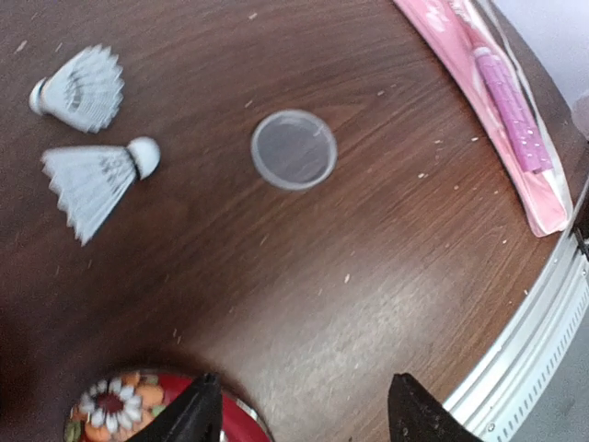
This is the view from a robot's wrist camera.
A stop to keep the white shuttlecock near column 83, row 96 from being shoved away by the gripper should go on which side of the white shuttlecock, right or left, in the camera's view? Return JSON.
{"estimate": "left"}
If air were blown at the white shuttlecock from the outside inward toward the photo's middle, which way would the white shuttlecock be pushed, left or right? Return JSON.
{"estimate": "right"}
